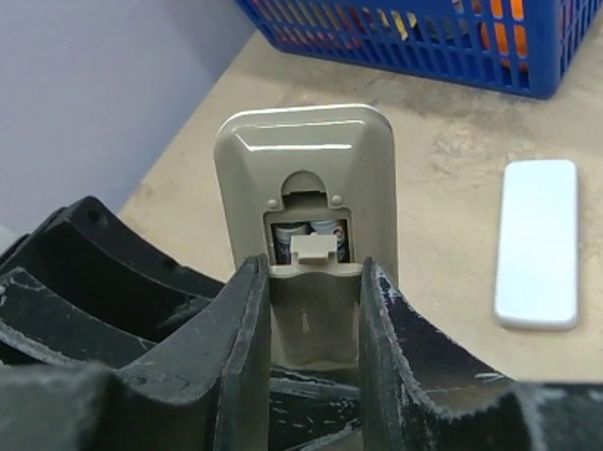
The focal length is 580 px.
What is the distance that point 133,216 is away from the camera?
0.62 meters

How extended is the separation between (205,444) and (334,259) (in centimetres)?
9.2

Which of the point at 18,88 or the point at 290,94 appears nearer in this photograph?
the point at 18,88

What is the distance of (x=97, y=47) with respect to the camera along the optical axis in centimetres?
60.4

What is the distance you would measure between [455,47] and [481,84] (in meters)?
0.05

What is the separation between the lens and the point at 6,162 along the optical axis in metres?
0.57

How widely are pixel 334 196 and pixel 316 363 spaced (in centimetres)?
5.6

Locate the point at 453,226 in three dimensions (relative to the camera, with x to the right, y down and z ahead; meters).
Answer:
(0.122, 0.001, 0.459)

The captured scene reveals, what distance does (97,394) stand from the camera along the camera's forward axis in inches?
1.57

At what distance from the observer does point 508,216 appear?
0.42m

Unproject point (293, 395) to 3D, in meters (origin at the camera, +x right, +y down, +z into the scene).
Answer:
(-0.002, 0.052, 0.178)

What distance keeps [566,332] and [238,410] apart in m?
0.36

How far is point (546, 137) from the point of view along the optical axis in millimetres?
464

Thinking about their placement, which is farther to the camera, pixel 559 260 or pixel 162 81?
pixel 162 81

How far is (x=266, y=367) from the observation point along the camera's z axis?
122mm

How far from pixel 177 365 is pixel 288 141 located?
7.7cm

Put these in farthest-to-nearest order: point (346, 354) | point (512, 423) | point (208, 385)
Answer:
point (346, 354)
point (208, 385)
point (512, 423)

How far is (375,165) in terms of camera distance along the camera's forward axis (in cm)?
14.9

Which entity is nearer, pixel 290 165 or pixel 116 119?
pixel 290 165

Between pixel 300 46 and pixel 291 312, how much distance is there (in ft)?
1.70

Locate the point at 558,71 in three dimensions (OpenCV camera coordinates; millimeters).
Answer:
(207, -125, 454)

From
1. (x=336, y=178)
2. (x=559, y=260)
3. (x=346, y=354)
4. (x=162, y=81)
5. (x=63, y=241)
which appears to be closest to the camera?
(x=336, y=178)

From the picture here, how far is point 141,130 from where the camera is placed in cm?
67.5
